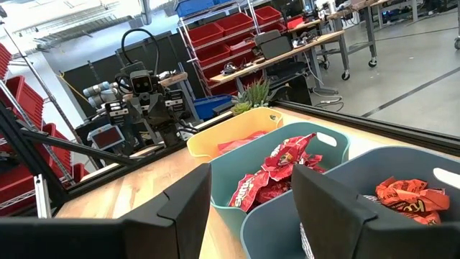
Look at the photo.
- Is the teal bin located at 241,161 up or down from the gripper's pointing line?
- Move the gripper down.
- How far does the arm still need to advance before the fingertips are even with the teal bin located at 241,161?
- Around 10.5 inches forward.
